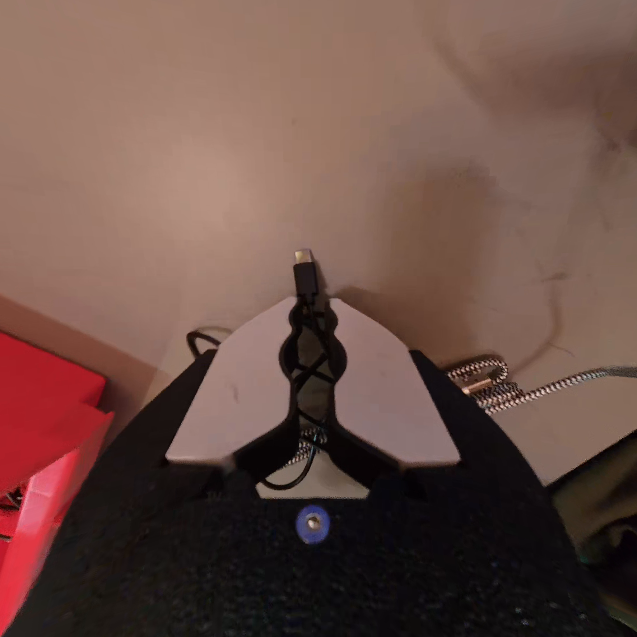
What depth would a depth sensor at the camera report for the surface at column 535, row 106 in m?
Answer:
0.124 m
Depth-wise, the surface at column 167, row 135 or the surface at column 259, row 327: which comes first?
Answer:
the surface at column 259, row 327
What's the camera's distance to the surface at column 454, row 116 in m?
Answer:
0.125 m
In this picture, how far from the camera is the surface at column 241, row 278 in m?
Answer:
0.149 m
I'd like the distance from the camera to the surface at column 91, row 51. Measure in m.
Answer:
0.116 m
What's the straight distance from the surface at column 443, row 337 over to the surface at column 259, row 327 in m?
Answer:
0.107 m
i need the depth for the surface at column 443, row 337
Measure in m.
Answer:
0.161 m
